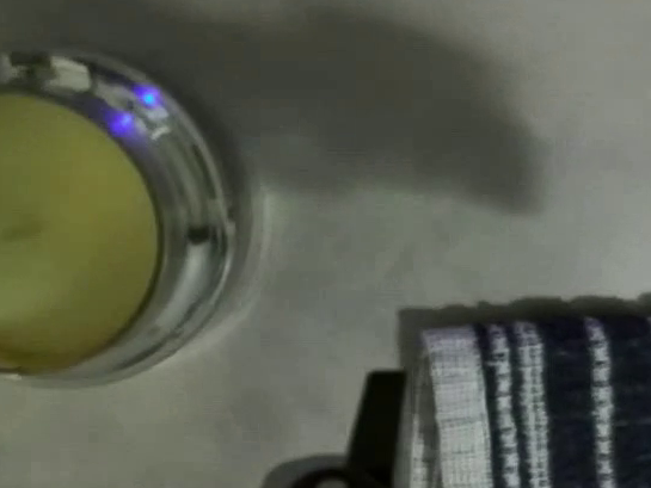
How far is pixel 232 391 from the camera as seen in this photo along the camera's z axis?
0.253 metres

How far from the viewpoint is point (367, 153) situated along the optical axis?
0.799 feet

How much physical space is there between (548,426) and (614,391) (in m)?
0.021

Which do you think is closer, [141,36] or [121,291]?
[121,291]

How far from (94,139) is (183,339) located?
0.171 feet

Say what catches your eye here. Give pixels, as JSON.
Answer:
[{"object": "glass candle jar", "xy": [25, 229]}]

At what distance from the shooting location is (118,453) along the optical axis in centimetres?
25.7

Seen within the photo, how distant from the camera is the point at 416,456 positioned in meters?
0.247

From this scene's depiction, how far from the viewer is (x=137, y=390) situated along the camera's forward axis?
10.05 inches

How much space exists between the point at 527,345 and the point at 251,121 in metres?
0.095

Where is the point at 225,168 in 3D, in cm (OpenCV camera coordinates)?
(-2.4, -1.9, 23.3)

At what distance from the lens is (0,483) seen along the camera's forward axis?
0.855 ft

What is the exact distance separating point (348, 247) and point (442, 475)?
6.9 cm

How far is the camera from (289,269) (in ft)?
0.815

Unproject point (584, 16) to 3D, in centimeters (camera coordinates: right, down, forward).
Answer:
(7.1, -6.3, 23.6)

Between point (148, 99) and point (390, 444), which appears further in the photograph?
point (148, 99)

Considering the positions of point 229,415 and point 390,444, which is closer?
point 390,444

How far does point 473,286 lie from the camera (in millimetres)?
245
